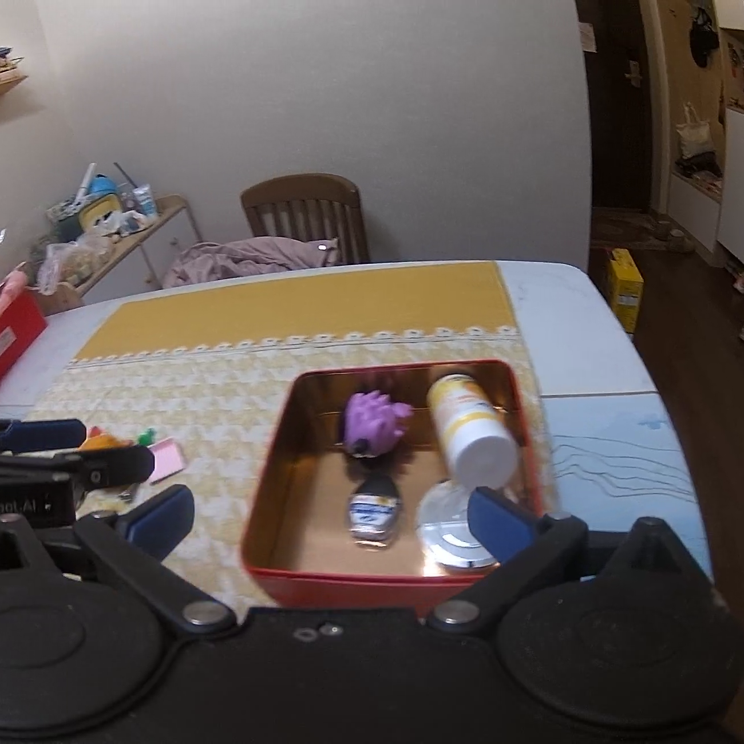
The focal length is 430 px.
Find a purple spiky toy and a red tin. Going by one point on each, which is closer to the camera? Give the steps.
Purple spiky toy: pixel (375, 422), depth: about 31.8 cm
Red tin: pixel (371, 578), depth: about 21.6 cm
Depths: 21.6 < 31.8
Answer: red tin
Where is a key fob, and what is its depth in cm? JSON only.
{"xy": [374, 511], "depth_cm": 28.9}
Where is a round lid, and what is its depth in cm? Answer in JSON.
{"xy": [454, 530], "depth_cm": 25.9}
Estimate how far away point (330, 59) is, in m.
0.905
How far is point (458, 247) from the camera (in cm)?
123.6
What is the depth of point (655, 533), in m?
0.070
